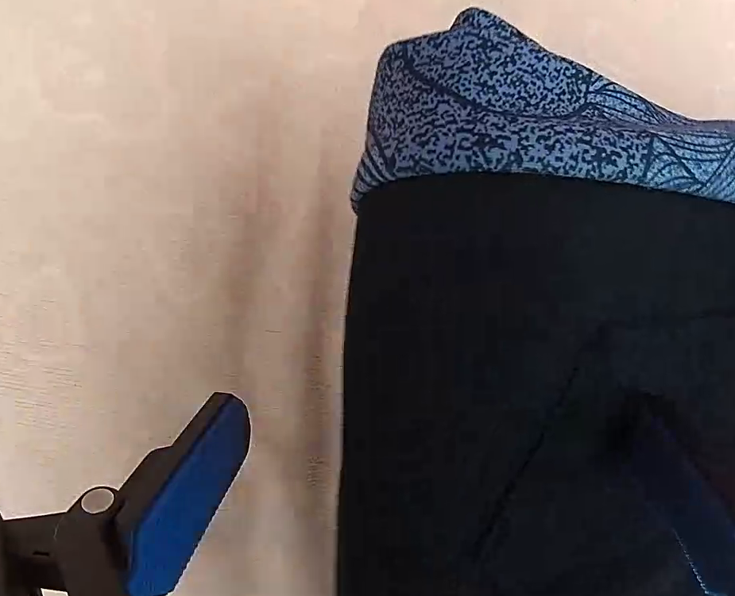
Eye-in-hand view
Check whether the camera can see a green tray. No.
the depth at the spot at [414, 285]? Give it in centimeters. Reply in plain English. Around 9.8 cm.
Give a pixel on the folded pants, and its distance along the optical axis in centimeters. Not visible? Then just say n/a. [594, 354], 9.6 cm
